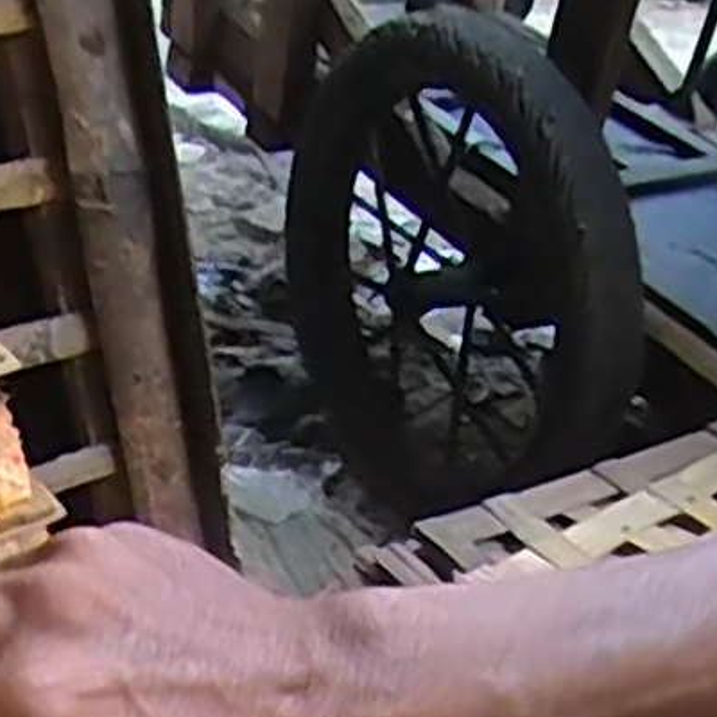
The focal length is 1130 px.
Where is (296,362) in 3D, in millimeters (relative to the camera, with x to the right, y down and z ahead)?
(-82, 7, 1524)

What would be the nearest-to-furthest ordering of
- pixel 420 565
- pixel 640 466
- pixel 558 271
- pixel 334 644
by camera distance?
pixel 334 644 < pixel 420 565 < pixel 640 466 < pixel 558 271

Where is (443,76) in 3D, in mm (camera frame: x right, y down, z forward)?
(85, -280, 1145)

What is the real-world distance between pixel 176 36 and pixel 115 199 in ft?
3.738

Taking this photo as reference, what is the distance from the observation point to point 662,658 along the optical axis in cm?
32.9

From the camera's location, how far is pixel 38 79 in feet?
1.778

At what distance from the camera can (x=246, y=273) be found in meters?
1.792

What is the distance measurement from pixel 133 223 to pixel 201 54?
1115 millimetres

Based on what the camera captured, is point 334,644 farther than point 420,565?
No

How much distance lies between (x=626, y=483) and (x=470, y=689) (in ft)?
1.969

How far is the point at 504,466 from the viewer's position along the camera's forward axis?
1334 mm

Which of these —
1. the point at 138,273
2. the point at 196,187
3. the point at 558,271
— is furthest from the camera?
the point at 196,187

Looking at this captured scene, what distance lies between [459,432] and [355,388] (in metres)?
0.175

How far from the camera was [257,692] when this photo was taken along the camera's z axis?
0.297 m

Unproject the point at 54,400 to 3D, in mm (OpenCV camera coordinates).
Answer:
(-181, 26, 686)

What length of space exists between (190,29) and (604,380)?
2.706ft

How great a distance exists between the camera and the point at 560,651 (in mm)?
328

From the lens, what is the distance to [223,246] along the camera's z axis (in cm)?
190.0

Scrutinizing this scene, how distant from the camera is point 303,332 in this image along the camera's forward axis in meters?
1.491

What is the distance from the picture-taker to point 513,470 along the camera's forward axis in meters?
1.289

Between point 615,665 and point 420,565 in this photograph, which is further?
point 420,565

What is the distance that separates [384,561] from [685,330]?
48.4 centimetres
